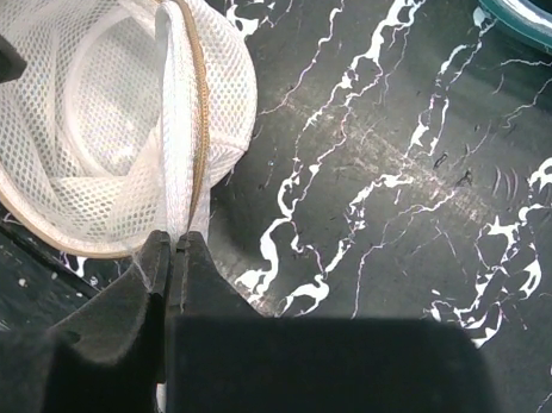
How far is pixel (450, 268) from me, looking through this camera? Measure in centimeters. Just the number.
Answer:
39.6
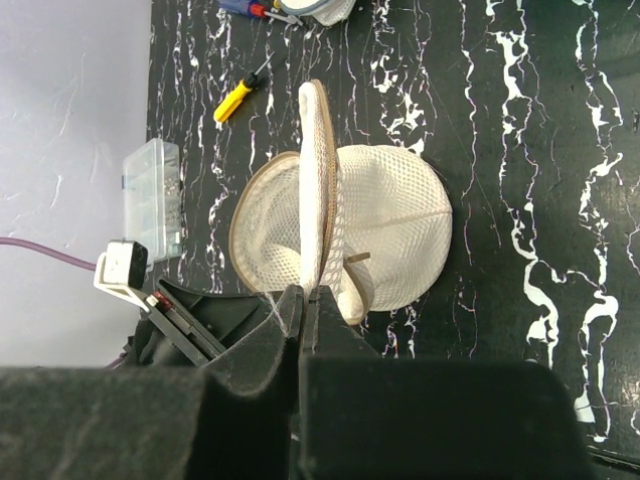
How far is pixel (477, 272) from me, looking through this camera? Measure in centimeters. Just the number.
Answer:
36.9
